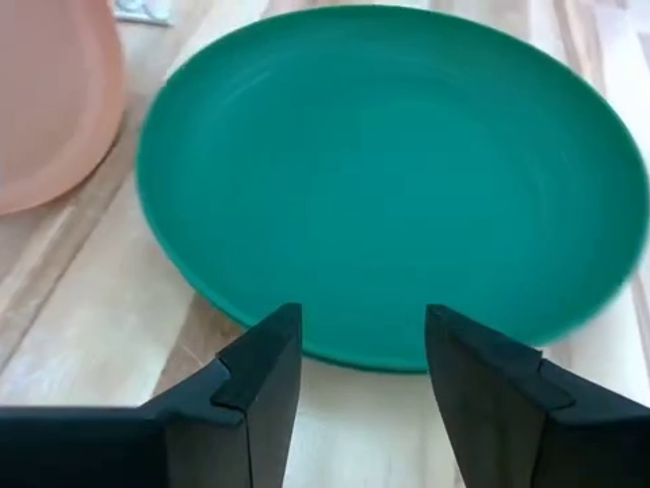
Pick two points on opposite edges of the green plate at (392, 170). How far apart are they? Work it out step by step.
Actual span ≈ 25.2 cm
Edge pixels: (138, 161), (648, 217)
Span in pixels = sqrt((648 - 138)^2 + (217 - 161)^2) = 513 px
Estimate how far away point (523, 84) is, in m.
0.273
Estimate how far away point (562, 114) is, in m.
0.260
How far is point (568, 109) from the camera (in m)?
0.259
